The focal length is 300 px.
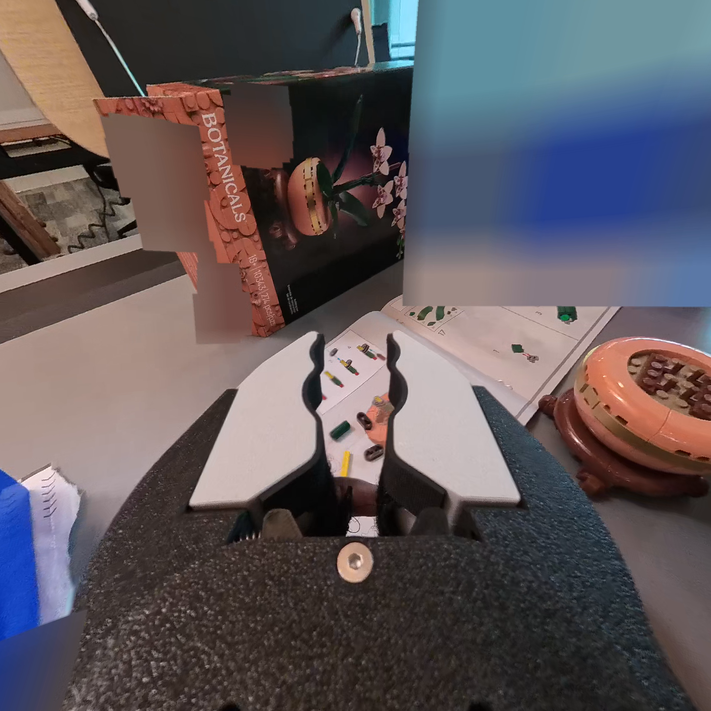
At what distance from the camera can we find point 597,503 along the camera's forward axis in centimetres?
18.5

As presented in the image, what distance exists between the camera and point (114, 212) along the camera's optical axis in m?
2.437

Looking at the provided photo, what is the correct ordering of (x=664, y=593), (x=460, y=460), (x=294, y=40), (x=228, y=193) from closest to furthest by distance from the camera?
(x=460, y=460) < (x=664, y=593) < (x=228, y=193) < (x=294, y=40)

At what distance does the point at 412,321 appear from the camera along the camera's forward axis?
31.1 cm

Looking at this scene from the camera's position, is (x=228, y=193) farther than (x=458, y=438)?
Yes

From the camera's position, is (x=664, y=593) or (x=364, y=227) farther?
(x=364, y=227)

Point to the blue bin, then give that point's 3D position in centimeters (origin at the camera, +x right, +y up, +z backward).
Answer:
(15,538), at (-20.2, -10.9, -17.8)

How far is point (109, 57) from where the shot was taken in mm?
229

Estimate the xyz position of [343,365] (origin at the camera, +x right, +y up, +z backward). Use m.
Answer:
(-0.011, -0.009, -0.274)

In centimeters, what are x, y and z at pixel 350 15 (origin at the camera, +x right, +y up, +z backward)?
(-0.6, 36.9, -32.3)

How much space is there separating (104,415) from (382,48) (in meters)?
3.560

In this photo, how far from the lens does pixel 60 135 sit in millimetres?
1164

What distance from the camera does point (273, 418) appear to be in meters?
0.083

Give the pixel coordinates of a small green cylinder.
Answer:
(339, 430)

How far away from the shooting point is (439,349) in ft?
0.926

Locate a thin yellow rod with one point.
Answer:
(346, 461)

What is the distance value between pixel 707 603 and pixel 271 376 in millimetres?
242

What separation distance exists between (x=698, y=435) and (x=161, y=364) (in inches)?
14.78

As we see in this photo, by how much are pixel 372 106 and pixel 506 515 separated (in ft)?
1.033

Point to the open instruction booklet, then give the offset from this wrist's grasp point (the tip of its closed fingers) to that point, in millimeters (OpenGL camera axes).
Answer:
(481, 346), offset (120, 0, -139)

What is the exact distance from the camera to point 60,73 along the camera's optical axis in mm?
218
